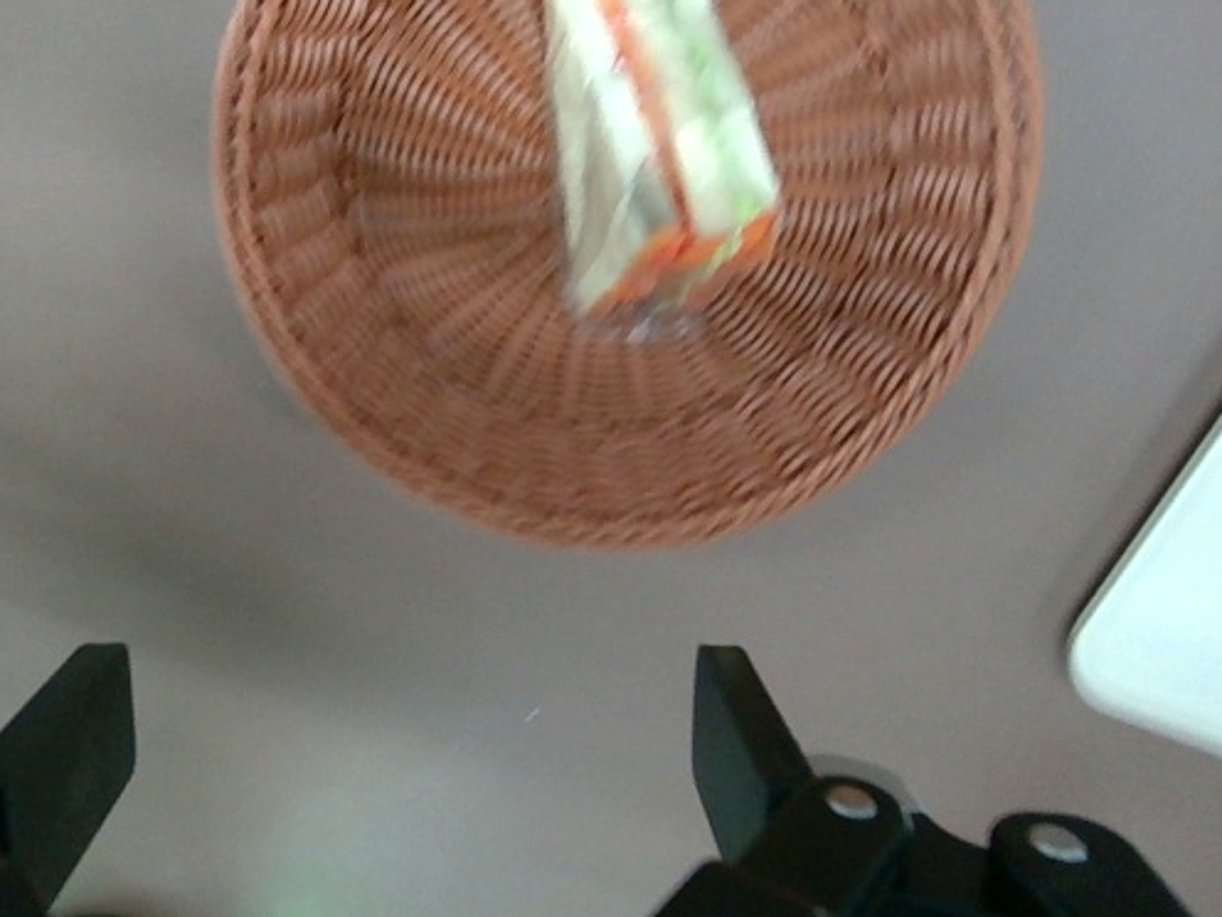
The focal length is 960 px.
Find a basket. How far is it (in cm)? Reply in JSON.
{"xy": [388, 366], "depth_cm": 40.4}
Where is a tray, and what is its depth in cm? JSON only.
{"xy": [1201, 600], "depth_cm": 42.5}
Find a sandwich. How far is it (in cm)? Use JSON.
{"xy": [654, 107], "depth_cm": 28.9}
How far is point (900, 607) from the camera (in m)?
0.447
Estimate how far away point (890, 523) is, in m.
0.433
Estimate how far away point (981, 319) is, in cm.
34.3
